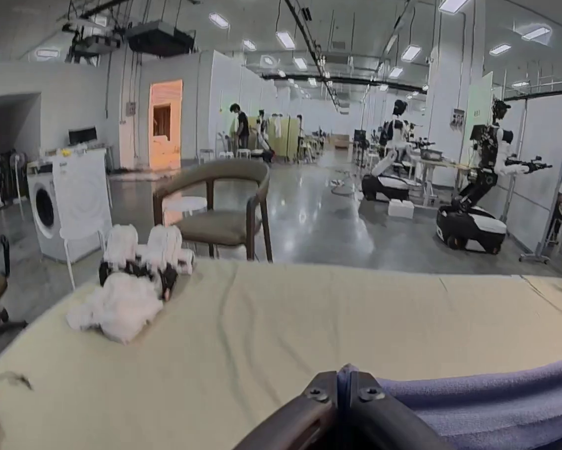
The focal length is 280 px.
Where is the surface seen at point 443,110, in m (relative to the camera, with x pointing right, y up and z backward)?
(3.187, 2.468, -4.817)

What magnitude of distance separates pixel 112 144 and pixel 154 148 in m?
1.160

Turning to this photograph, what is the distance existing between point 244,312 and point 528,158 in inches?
135.08

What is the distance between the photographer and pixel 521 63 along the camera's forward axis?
476.1cm

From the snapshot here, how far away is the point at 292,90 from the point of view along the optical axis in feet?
22.977

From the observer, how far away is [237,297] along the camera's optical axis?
0.802m

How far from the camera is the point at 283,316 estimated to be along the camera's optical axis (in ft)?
2.340

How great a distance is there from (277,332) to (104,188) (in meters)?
2.334

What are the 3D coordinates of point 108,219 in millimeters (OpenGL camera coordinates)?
(-1610, 83, -2346)

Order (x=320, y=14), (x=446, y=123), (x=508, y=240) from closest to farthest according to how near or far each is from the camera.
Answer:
(x=508, y=240), (x=446, y=123), (x=320, y=14)

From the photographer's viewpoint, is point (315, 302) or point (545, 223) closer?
point (315, 302)

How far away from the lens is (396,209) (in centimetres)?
326.6

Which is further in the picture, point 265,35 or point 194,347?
point 265,35

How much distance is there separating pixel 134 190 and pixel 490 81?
581.4 centimetres

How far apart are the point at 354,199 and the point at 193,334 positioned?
3.708 metres

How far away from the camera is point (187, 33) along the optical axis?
609.3cm

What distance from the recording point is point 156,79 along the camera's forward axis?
21.046 ft

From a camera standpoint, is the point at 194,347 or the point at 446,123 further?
the point at 446,123

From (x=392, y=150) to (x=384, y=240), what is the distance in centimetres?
181.0

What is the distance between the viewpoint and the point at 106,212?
2.308m

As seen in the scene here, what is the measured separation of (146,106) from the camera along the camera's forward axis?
660.0 centimetres

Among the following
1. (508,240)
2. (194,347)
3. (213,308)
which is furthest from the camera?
(508,240)

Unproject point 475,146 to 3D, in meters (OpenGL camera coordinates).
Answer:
(1.890, 0.854, -2.287)
